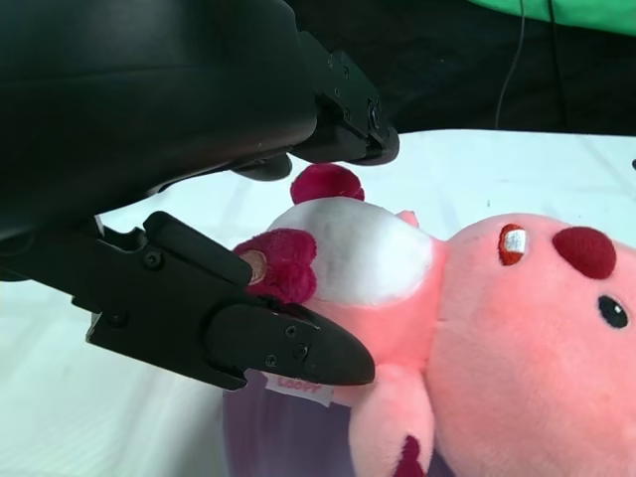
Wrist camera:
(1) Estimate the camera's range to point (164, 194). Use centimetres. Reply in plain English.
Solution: Point (164, 194) lies at roughly 34.9 cm from the camera.
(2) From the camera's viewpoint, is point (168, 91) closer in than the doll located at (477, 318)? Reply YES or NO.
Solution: YES.
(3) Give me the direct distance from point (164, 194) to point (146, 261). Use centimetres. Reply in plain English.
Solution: The estimated distance from point (146, 261) to point (164, 194) is 29.0 cm.
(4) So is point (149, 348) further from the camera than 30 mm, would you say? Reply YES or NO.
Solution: YES.
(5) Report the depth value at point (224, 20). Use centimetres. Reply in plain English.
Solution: The z-distance from the camera to point (224, 20) is 7.0 cm.
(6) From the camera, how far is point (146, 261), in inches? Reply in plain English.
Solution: The estimated depth of point (146, 261) from the camera is 3.2 in.
